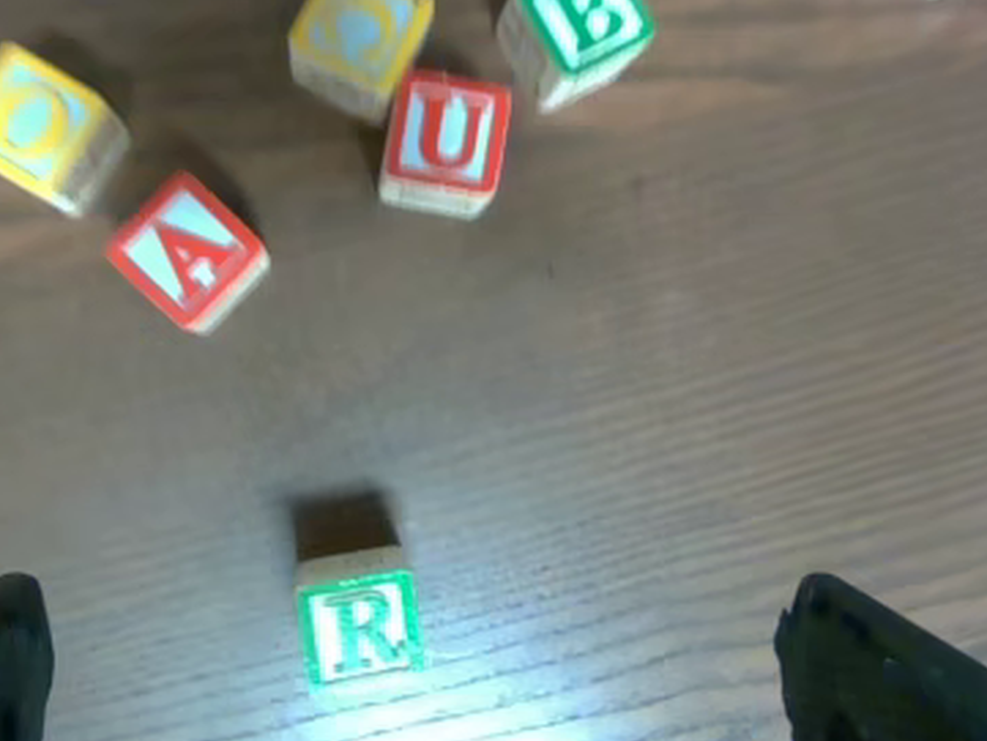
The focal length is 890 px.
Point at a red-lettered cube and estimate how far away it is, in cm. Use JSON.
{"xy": [187, 247], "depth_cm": 22.5}
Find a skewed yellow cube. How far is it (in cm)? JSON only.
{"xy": [34, 124], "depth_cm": 22.4}
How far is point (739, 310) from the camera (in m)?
0.270
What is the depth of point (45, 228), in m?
0.252
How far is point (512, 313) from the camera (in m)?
0.263
